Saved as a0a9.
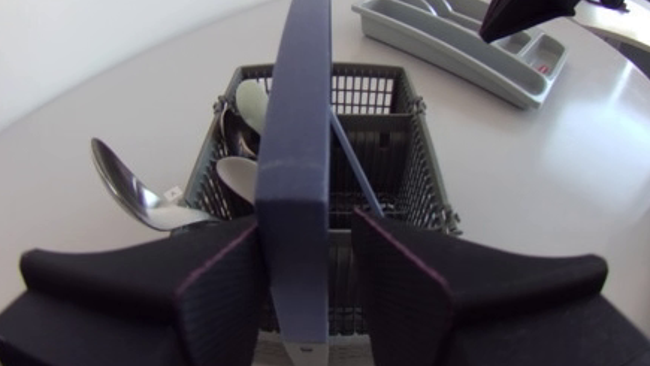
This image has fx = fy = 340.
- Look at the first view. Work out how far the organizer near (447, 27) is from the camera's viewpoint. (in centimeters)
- 50.5 cm
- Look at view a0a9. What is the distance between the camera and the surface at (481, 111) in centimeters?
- 42.5 cm
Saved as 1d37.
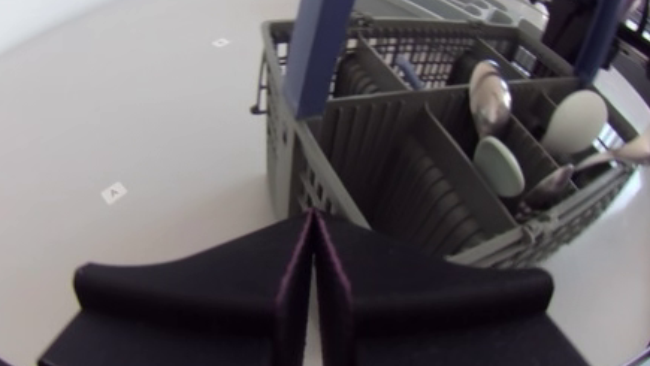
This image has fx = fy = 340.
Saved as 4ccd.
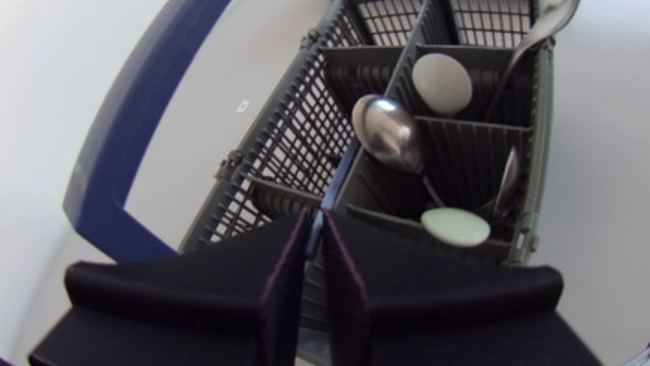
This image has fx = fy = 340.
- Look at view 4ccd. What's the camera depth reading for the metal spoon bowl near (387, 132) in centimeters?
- 16.6 cm
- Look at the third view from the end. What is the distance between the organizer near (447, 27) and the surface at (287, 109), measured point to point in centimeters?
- 52.6 cm
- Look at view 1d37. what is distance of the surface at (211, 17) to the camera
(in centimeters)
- 40.8 cm
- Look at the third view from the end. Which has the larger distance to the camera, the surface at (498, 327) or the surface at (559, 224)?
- the surface at (559, 224)
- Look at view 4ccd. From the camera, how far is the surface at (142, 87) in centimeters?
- 6.7 cm
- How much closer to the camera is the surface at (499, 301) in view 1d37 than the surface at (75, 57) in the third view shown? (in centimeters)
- 39.4 cm
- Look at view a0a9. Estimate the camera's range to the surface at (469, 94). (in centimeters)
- 44.9 cm
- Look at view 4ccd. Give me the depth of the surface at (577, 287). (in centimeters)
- 16.6 cm
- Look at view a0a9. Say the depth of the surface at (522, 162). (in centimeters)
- 36.1 cm
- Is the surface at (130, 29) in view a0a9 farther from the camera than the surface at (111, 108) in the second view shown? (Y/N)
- Y
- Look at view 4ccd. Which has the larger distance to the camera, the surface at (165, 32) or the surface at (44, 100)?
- the surface at (44, 100)
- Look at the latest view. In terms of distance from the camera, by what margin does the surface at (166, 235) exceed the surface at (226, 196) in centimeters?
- 17.1 cm
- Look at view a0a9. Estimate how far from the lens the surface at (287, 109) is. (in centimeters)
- 9.1 cm
